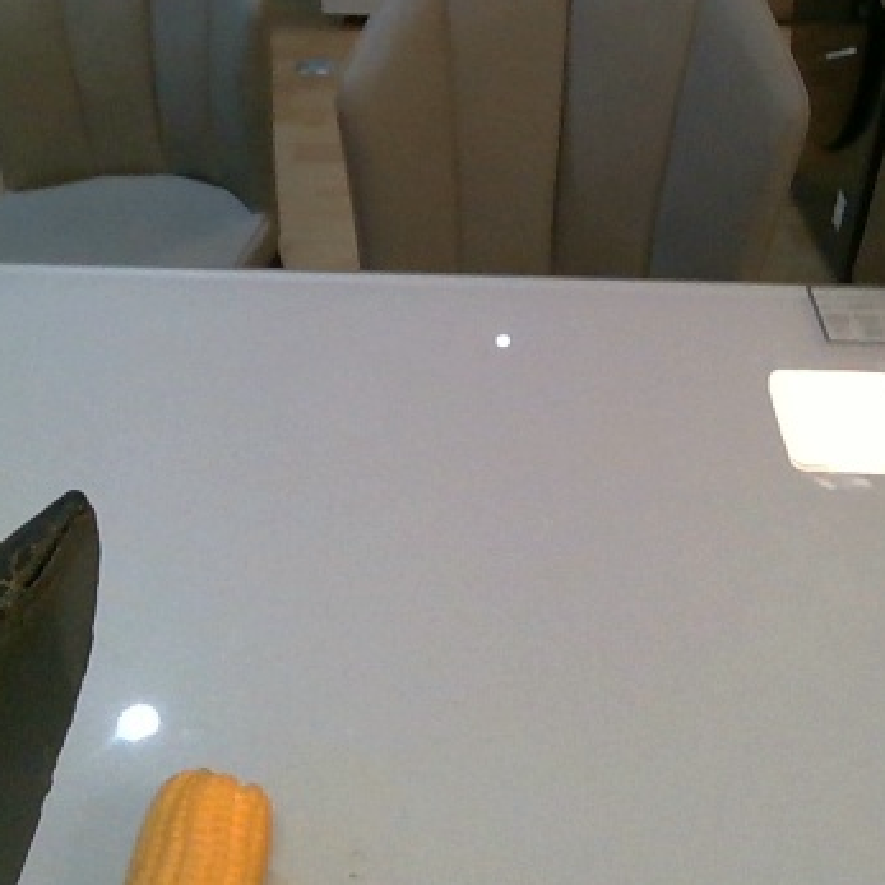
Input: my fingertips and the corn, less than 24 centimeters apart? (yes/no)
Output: No
